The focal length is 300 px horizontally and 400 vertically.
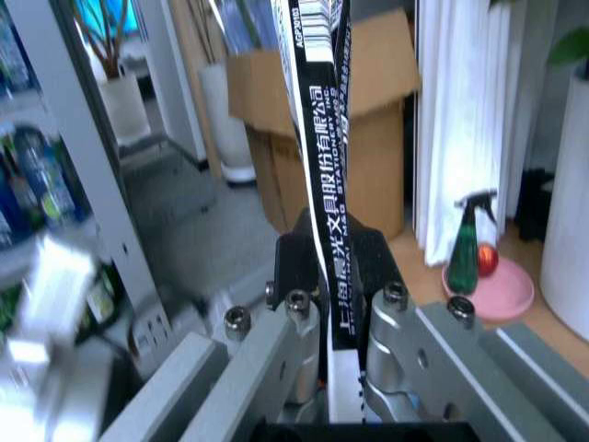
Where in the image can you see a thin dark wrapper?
(324, 139)

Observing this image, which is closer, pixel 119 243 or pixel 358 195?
pixel 119 243

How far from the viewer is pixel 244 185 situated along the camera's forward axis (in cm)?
166.6

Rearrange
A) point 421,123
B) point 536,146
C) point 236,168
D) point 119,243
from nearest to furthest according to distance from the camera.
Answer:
point 119,243 → point 421,123 → point 536,146 → point 236,168

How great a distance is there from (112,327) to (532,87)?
1325mm

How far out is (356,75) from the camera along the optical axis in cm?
76.4

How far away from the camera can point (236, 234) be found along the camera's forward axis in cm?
130.1

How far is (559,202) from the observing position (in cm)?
64.3

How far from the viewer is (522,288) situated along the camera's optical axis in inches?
29.72

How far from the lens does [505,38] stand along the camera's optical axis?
677mm

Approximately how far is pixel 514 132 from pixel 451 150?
0.718 feet

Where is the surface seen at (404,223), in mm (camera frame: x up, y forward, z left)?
(-4, 1096, -425)

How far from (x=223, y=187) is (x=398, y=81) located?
1.125m

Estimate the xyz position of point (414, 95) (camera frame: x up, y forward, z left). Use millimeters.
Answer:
(281, 866, -367)

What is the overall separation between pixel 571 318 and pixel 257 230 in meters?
1.015

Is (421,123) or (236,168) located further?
(236,168)

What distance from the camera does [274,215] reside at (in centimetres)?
122.1

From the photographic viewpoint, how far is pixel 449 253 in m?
0.882
